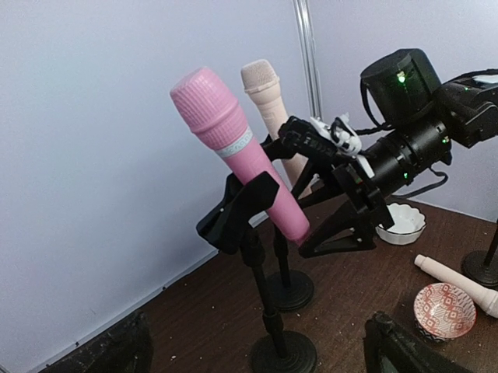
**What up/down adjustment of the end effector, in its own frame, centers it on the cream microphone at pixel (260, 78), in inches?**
up 3.7 in

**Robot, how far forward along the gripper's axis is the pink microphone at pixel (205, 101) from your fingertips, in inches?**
approximately 5.1 in

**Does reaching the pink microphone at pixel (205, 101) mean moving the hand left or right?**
left

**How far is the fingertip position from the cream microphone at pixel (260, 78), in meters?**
approximately 0.293 m

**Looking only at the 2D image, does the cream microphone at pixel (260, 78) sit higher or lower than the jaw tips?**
higher

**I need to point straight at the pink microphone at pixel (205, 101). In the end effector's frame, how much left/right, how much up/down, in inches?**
left 1.6 in, then up 2.9 in

